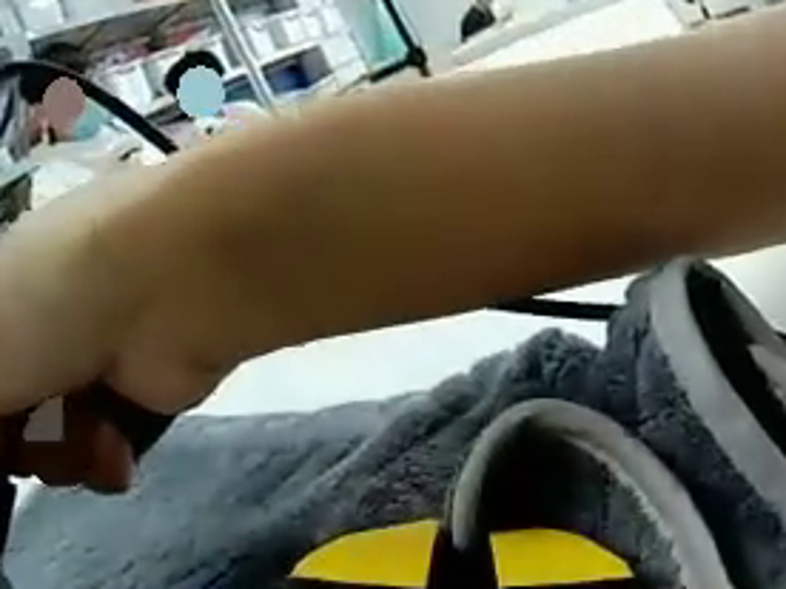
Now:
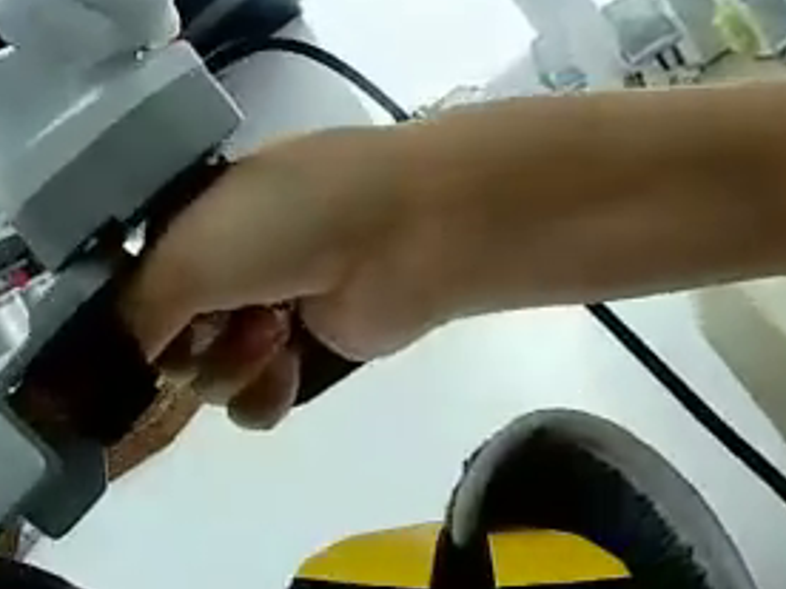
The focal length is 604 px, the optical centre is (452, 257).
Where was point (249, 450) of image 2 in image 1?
hidden
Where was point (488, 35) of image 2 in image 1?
out of view
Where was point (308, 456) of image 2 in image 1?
hidden
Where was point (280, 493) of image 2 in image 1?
hidden
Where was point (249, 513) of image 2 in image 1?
hidden
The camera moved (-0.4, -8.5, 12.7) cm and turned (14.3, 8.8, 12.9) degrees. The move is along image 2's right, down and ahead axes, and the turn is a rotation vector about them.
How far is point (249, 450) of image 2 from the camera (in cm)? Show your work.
Same point in image 1: hidden, so can't triangulate
Estimated depth ≈ 60.0 cm
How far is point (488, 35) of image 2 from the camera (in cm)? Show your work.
Same point in image 1: out of view, so can't triangulate
Estimated depth ≈ 515.0 cm
